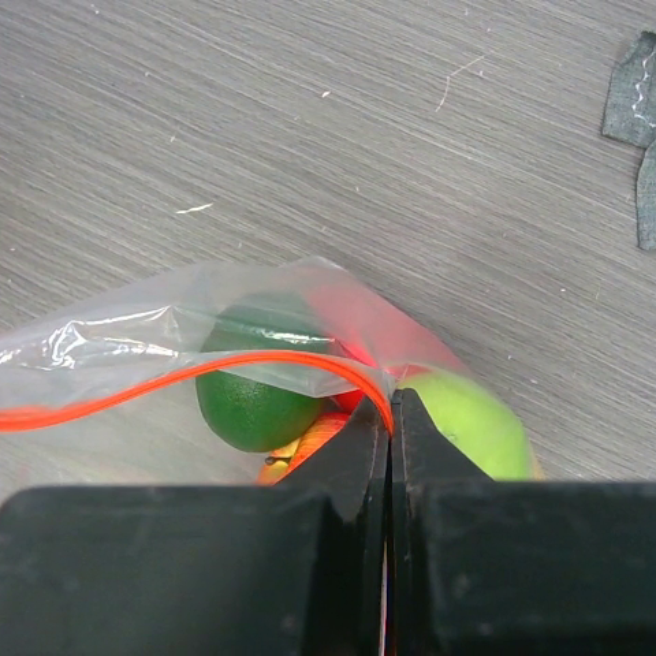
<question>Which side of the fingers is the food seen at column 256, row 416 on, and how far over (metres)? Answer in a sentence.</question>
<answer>The horizontal offset in the image from the tool tip to the food seen at column 256, row 416 is 0.060 m left.</answer>
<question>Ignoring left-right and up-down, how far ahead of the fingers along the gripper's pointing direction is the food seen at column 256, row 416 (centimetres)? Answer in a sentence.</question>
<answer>The axial distance from the jaws to the food seen at column 256, row 416 is 4.2 cm.</answer>
